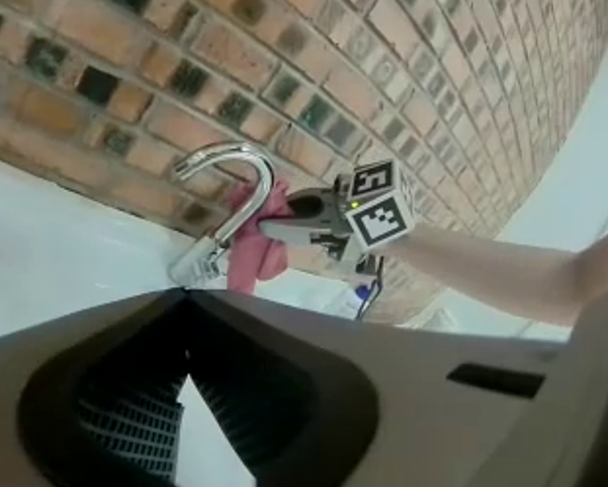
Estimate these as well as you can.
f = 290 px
From the faucet seen at 260,190 to the point at 206,243 it is 0.122 m.
Measured from the camera, the cloth seen at 255,257 is 0.456 m away.
A straight line from the point at 86,51 to the cloth seen at 255,257 would be 0.368 m long.
The camera depth at the faucet seen at 260,190 is 0.392 m.
As for the point at 204,22 and the point at 194,92, the farther away is the point at 194,92.
The camera depth at the point at 206,243 is 0.435 m.
Judging by eye, the point at 380,159 is 0.594 m from the camera.
Of the point at 38,241 and the point at 86,51, the one nearer the lens is the point at 86,51.
